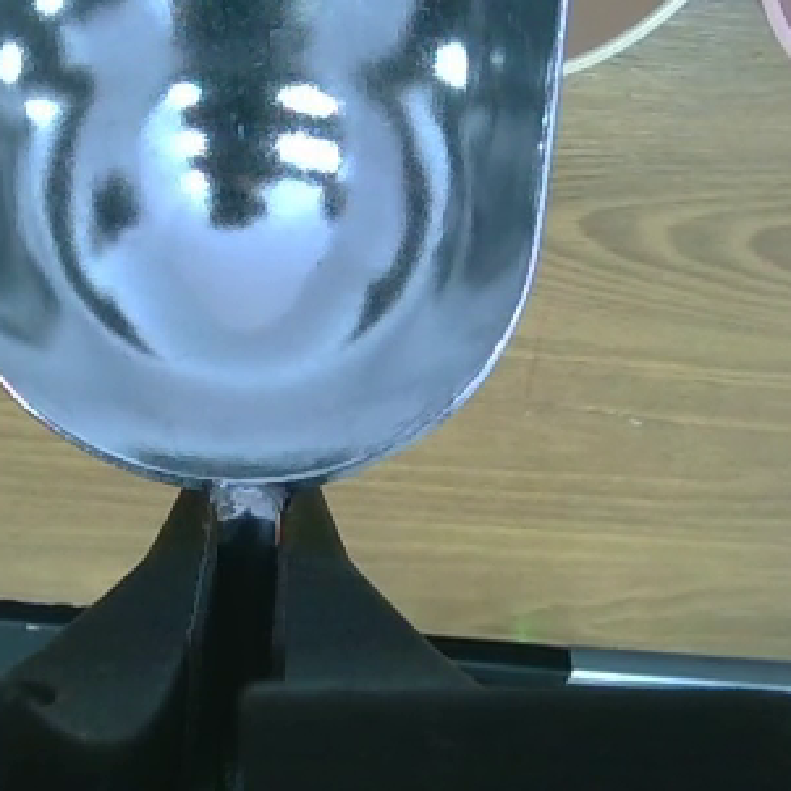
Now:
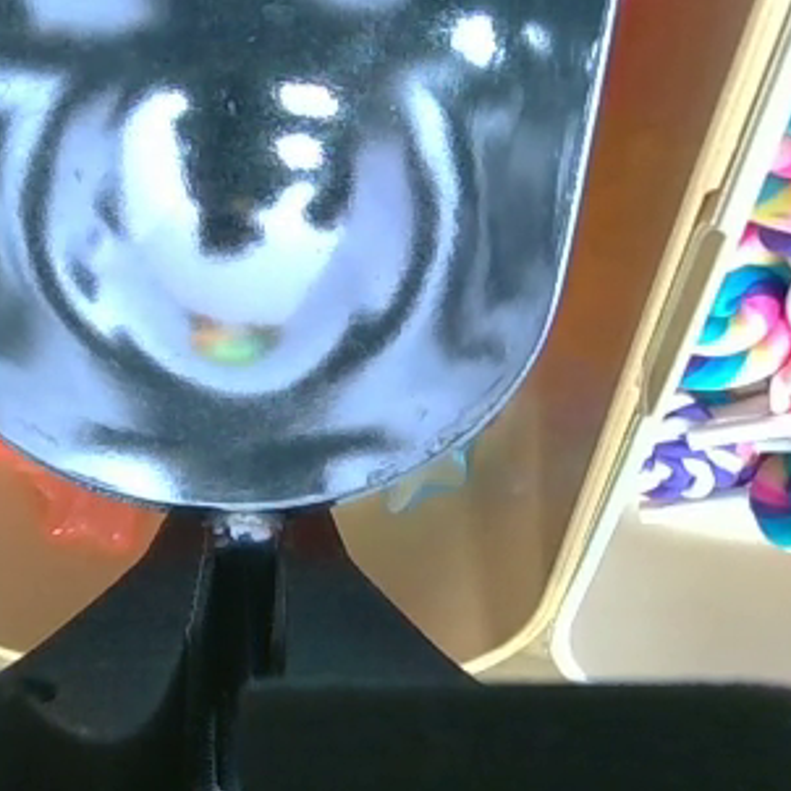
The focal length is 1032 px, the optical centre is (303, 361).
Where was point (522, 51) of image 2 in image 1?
moved
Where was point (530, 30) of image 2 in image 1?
moved
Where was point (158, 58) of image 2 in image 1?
moved
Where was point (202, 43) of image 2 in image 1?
moved
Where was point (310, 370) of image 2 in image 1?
moved
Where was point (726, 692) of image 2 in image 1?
on the gripper
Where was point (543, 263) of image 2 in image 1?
moved
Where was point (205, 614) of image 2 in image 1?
on the gripper
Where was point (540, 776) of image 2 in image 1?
on the gripper
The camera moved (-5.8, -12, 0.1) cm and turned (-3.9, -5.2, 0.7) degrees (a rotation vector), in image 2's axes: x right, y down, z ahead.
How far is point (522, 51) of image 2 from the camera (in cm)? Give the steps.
Match in image 1: it moved, so can't triangulate
Depth: about 7.5 cm
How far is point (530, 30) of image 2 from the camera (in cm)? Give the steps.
Match in image 1: it moved, so can't triangulate
Depth: about 7.4 cm
